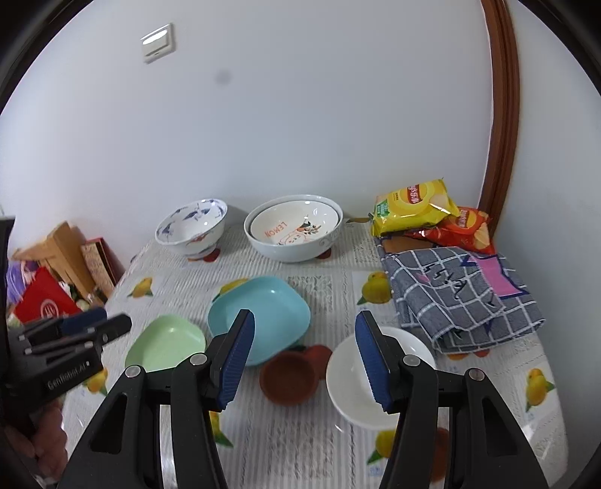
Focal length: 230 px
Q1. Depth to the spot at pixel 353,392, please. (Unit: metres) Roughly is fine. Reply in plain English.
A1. The spot at pixel 353,392 lies at roughly 0.23 metres from the camera.

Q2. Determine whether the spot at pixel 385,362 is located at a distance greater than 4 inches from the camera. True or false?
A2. False.

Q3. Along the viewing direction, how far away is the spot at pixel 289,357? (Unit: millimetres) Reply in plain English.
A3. The camera sees the spot at pixel 289,357 at a depth of 269 millimetres.

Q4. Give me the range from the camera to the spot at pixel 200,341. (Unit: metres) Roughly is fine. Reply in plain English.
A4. Measured from the camera, the spot at pixel 200,341 is 0.29 metres away.

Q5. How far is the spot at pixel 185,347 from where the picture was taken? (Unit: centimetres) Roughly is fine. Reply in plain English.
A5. The depth of the spot at pixel 185,347 is 30 centimetres.

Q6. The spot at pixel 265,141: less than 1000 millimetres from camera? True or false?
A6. True.

